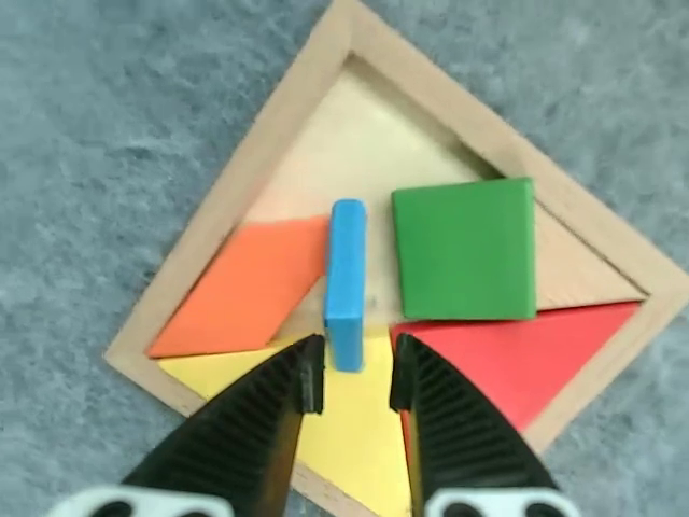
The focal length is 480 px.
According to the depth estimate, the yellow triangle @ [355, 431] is 14.3 centimeters from the camera.
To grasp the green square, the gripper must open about 3.5 centimeters.
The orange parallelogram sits 13.5 centimeters from the camera.
